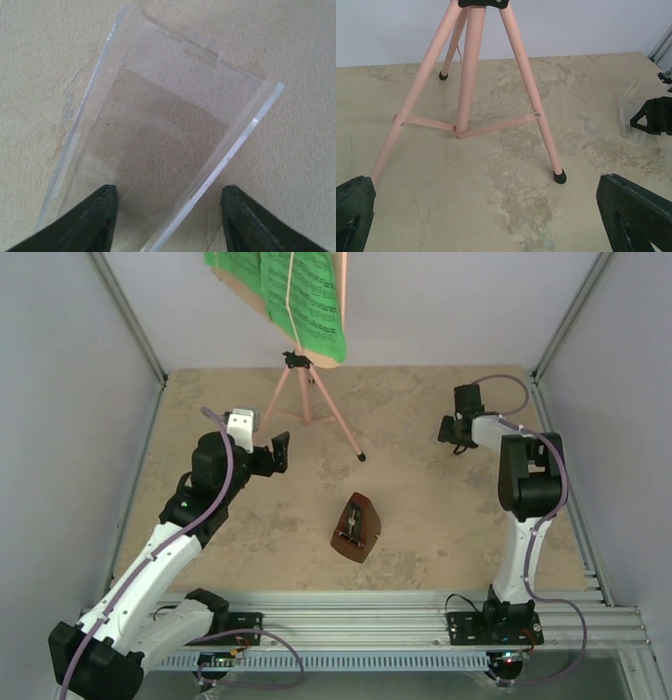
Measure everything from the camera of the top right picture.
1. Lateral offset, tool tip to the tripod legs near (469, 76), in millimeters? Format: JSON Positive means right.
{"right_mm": -20}
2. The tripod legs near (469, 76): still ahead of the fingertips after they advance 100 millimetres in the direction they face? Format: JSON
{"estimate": true}
